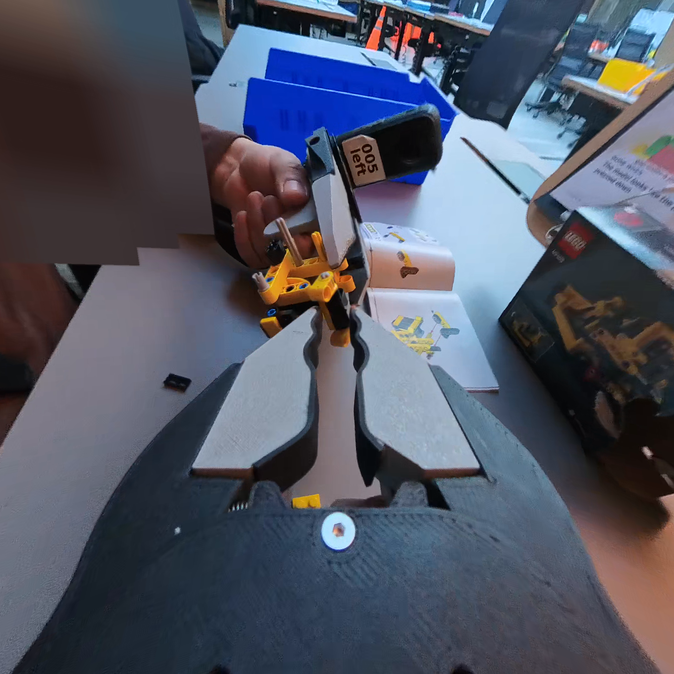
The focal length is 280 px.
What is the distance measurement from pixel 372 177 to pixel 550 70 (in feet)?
19.03

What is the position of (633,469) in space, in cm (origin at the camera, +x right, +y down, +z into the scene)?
(21.9, 9.8, 20.9)

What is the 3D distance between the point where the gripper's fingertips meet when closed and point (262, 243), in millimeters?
110

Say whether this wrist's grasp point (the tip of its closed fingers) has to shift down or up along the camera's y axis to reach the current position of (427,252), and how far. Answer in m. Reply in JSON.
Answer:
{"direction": "up", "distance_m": 0.078}

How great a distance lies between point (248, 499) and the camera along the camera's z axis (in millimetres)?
62

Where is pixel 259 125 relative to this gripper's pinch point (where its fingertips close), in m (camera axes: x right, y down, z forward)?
(-0.107, -0.278, 0.238)

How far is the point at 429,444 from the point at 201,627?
5.3 centimetres

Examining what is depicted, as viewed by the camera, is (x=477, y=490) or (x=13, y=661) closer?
(x=477, y=490)

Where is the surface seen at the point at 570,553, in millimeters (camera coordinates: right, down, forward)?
(42, 39, 51)

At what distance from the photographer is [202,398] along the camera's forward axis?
82 mm

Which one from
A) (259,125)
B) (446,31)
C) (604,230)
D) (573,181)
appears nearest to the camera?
(604,230)

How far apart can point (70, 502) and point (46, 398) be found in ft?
0.24

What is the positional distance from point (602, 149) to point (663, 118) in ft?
0.13

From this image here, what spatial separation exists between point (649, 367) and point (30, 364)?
0.44 metres

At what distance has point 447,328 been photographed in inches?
10.79

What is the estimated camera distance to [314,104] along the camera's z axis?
37.2cm

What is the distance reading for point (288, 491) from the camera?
0.568ft

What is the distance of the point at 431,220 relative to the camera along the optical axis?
1.325 ft

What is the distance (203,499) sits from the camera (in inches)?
2.29

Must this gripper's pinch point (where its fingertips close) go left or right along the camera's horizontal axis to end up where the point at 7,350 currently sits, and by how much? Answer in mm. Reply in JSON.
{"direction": "left", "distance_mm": 257}

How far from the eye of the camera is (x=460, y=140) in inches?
25.58

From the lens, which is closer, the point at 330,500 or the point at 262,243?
the point at 330,500

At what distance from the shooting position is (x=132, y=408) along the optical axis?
19.0 centimetres

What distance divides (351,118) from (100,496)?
1.556 ft

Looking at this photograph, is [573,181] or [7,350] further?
[573,181]

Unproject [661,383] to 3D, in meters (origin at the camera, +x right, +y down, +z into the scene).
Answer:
(0.187, 0.027, 0.163)

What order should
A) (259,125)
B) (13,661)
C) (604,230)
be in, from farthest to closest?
(259,125) → (604,230) → (13,661)
